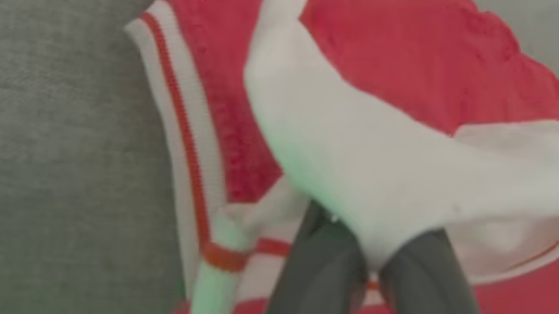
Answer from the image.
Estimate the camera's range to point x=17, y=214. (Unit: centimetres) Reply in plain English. Estimated at 12.7 centimeters.
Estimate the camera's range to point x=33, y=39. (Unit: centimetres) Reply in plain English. Estimated at 14.1 centimeters.
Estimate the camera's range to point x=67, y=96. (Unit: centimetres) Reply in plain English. Estimated at 14.2 centimeters.
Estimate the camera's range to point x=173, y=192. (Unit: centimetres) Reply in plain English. Estimated at 15.2 centimeters.
